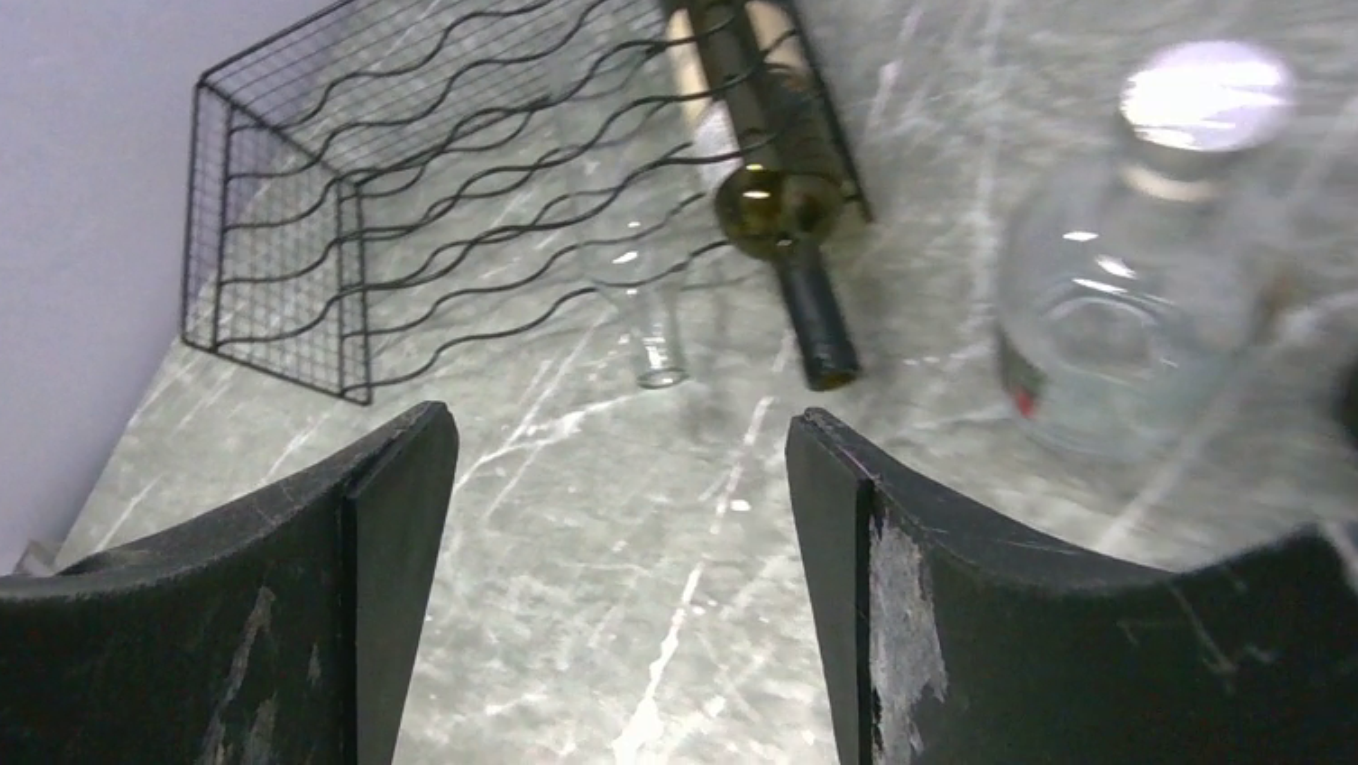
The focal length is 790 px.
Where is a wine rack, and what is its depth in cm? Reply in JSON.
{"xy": [379, 237], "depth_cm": 60.9}
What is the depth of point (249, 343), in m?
0.622
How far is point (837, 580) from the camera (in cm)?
11.2
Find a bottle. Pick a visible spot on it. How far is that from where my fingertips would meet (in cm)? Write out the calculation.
Where the fingertips would meet: at (620, 427), depth ~ 14.9 cm
Bottle: at (1138, 282), depth ~ 25.8 cm
Ahead = object depth - fingertip depth = 25.8 - 14.9 = 10.9 cm
Right of the fingertips ~ 16.8 cm
Down from the fingertips ~ -3.4 cm
Distance = sqrt(ahead**2 + right**2 + down**2) = sqrt(10.9**2 + 16.8**2 + (-3.4)**2) = 20.3 cm
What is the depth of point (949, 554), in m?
0.076
